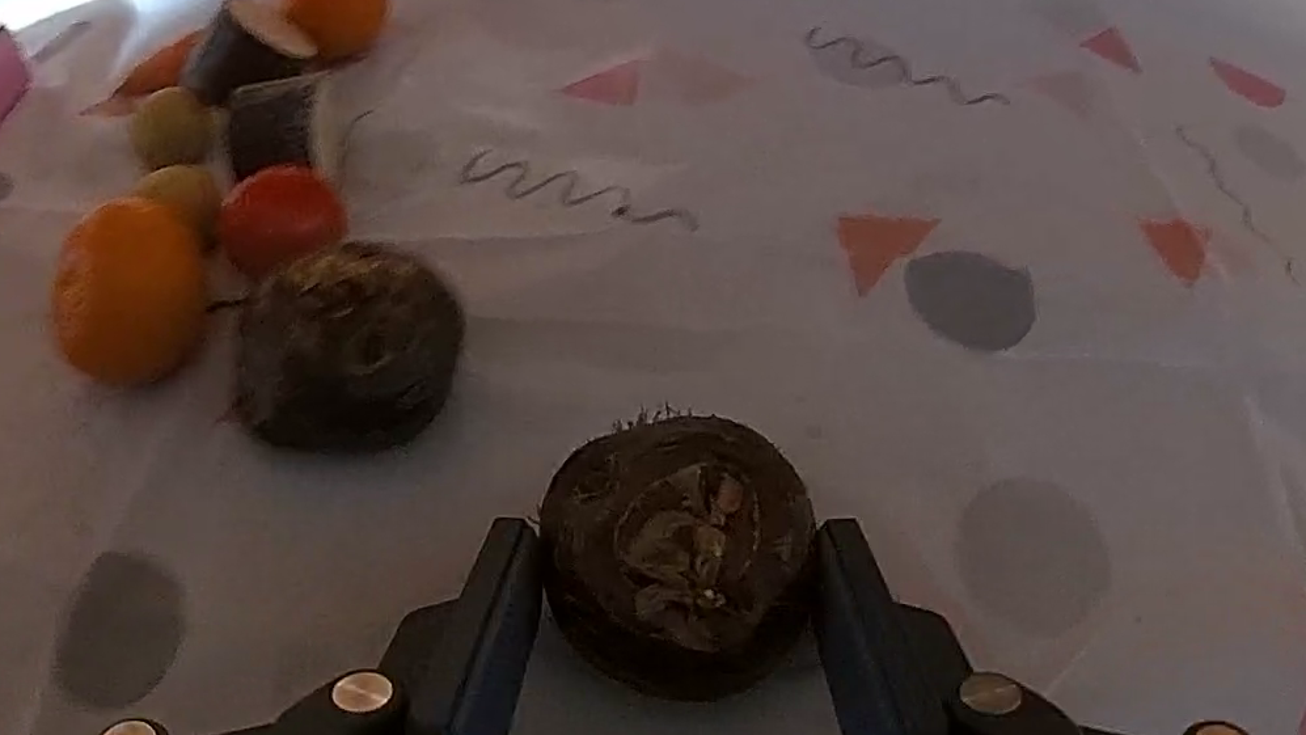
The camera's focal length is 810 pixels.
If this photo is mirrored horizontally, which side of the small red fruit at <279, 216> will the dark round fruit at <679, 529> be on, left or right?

left

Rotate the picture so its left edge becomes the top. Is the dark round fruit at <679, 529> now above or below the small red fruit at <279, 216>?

below

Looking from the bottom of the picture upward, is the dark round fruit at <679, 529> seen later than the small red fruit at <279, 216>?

no

